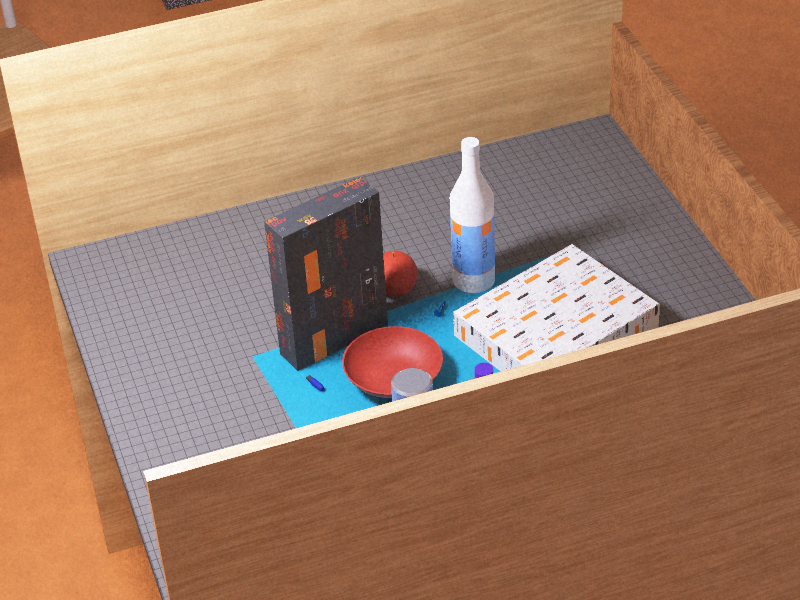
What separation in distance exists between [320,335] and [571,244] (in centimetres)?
49.1

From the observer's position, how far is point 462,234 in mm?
3209

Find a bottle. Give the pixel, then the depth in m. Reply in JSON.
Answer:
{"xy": [472, 224], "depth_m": 3.189}

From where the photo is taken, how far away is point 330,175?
139.63 inches

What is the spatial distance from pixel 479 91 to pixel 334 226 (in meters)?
0.645

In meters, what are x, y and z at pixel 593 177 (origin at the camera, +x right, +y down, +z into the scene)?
(0.368, -0.233, 3.531)

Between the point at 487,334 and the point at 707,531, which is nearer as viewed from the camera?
the point at 707,531

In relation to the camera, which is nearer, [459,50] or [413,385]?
[413,385]

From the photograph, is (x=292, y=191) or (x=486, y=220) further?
(x=292, y=191)

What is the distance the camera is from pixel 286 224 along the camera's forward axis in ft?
9.811

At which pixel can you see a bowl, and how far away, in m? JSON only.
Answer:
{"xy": [389, 357], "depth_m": 3.164}

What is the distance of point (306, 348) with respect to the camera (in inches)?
123.53

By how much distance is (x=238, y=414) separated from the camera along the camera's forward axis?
10.113 feet

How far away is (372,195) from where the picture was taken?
9.972 ft

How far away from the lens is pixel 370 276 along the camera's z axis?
3140mm

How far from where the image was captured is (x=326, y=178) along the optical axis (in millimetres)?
3548

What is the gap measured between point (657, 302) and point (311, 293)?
1.945 feet

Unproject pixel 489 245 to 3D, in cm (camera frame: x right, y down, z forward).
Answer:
(15.6, -9.5, 323.6)

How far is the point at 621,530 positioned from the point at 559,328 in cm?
48.9
